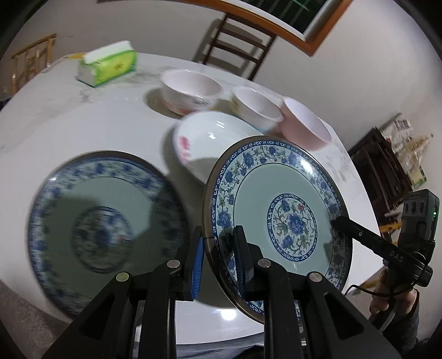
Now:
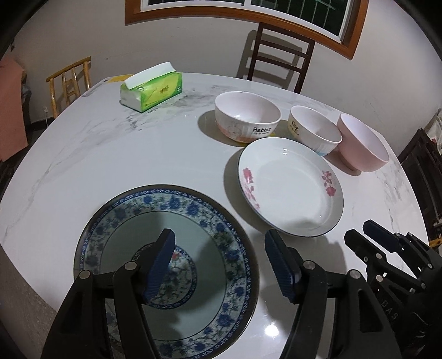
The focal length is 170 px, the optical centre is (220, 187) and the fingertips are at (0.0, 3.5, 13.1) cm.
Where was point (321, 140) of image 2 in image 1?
[259, 116]
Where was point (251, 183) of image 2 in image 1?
[187, 149]
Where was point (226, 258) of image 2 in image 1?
[163, 219]
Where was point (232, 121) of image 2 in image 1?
[174, 94]
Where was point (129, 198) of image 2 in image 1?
[74, 163]
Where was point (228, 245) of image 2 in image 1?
[164, 207]
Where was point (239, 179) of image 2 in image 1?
[174, 144]
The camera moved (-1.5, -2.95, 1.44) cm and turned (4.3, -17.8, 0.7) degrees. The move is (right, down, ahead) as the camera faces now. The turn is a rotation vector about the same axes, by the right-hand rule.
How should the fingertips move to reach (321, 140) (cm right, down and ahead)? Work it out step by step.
Match in image 1: (259, 116)
Lens distortion: large, but it mostly cancels out here
With the camera's turn undone = (259, 116) rotated by (-4.3, 17.8, -0.7) degrees = (318, 122)
Parallax in y = 122 - 140 = -18 px
Pixels from centre = 122 - 187 = -65 px
Depth = (focal length × move down - pixels from centre × move ahead) / parallax = (170 × (-2.95) - (-65) × 1.44) / (-18) = (-501.5 - (-93.6)) / (-18) = -407.9 / (-18) = 22.7 cm
Right of the camera ≈ 16.0 cm
Down from the camera ≈ -7.4 cm
Offset = (right, down, depth) - fingertips = (16.0, -7.4, 22.7) - (0.0, 3.5, 13.1) = (16.0, -10.9, 9.6) cm
Would closing now pinch that exact spot? no
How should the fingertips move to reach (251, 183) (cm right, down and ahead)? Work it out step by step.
Match in image 1: (187, 149)
Lens distortion: small
With the camera's turn undone = (187, 149) rotated by (-4.3, 17.8, -0.7) degrees = (240, 163)
Parallax in y = 163 - 183 = -20 px
Pixels from centre = 163 - 187 = -24 px
Depth = (focal length × move down - pixels from centre × move ahead) / parallax = (170 × (-2.95) - (-24) × 1.44) / (-20) = (-501.5 - (-34.56)) / (-20) = -466.94 / (-20) = 23.3 cm
Right of the camera ≈ 4.3 cm
Down from the camera ≈ -0.7 cm
Offset = (right, down, depth) - fingertips = (4.3, -0.7, 23.3) - (0.0, 3.5, 13.1) = (4.3, -4.2, 10.2) cm
Would closing now pinch that exact spot? no
